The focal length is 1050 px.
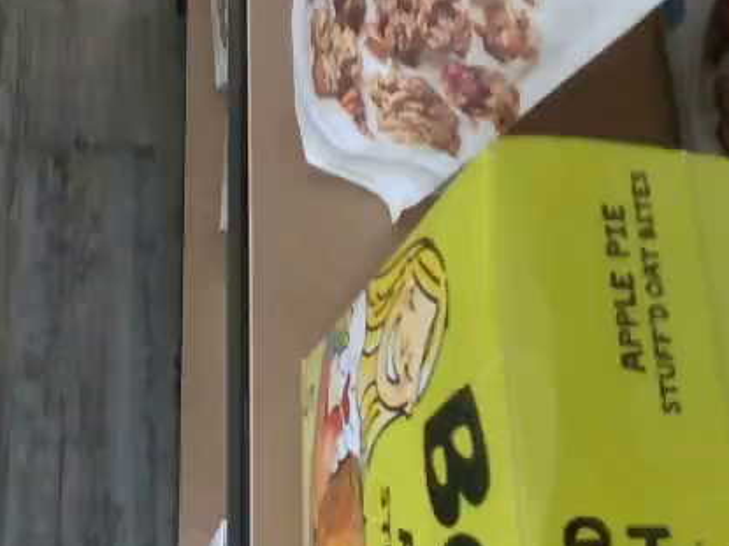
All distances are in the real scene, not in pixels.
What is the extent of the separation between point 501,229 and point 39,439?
0.888 metres

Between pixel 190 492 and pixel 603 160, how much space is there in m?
0.799

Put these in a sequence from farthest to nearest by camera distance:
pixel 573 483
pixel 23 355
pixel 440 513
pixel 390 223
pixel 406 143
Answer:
pixel 23 355, pixel 390 223, pixel 406 143, pixel 440 513, pixel 573 483

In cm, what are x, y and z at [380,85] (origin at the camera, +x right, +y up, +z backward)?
(0.4, 5.1, -28.7)

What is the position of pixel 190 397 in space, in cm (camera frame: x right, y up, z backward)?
(-15.7, -11.3, -95.3)

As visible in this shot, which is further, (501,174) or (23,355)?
(23,355)

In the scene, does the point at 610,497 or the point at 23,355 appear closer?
the point at 610,497

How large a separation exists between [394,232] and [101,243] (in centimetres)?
77.6

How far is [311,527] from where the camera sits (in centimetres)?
27.2

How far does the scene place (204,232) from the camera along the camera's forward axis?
1011 mm

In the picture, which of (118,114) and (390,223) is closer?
(390,223)

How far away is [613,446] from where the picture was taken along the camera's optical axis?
16.0 cm

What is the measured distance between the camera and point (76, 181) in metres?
1.078

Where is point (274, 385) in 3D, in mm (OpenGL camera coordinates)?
(-26, -33, -311)

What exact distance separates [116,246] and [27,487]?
25.0 cm

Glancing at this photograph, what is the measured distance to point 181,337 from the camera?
38.27 inches

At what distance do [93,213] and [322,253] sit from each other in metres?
0.789

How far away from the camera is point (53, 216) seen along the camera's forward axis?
3.478ft

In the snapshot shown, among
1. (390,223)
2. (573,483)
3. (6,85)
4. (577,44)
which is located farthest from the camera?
(6,85)

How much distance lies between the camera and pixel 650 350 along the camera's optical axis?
16.6 cm

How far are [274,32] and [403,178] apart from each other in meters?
0.076

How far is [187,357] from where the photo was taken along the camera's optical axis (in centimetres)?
96.4

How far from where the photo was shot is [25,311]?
3.349ft
